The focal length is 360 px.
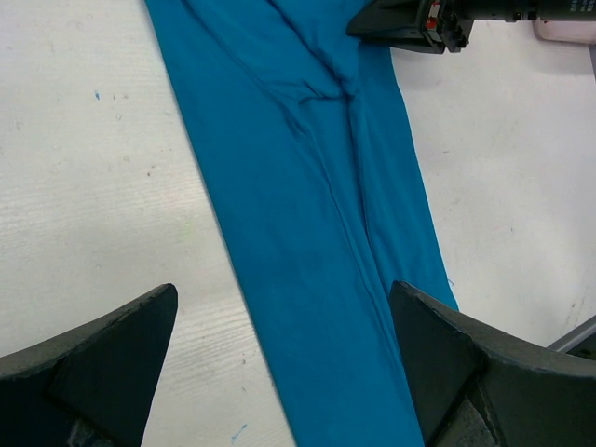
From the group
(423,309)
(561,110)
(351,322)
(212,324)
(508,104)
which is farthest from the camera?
(561,110)

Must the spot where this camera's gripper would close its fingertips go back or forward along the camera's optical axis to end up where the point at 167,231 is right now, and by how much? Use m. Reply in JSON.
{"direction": "forward", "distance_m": 0.117}

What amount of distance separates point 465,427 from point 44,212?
259 millimetres

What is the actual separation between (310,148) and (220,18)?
12.8 cm

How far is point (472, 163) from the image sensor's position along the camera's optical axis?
0.43 m

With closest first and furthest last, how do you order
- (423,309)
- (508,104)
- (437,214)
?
(423,309), (437,214), (508,104)

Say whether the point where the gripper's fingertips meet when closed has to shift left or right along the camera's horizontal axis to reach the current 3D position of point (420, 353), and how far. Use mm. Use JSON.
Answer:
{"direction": "right", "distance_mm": 45}

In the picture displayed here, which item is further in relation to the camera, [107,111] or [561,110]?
[561,110]

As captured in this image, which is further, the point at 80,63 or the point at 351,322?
the point at 351,322

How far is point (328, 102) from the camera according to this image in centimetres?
33.8

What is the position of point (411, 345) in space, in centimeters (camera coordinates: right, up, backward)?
(3.6, -4.1, -12.3)

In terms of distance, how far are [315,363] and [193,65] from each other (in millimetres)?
264

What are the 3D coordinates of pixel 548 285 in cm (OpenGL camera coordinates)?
(33.0, -8.0, -48.6)

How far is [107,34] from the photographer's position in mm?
257

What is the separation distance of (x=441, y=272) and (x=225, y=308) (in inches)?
9.08

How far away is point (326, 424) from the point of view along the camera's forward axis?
31.3cm

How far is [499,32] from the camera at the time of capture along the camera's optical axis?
48.2 centimetres

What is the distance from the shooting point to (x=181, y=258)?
26.9cm

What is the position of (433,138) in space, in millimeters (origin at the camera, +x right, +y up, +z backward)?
(145, 99, -405)

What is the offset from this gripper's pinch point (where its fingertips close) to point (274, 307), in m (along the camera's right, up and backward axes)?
(-0.016, -0.042, -0.151)

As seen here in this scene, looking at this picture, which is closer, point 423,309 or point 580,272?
point 423,309

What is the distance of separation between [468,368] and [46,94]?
0.29m

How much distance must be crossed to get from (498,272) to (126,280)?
40.8 centimetres

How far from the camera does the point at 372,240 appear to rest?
34.6 centimetres

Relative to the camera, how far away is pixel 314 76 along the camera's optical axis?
1.077ft

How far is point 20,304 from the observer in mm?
222

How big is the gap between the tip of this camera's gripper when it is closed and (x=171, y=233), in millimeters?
150
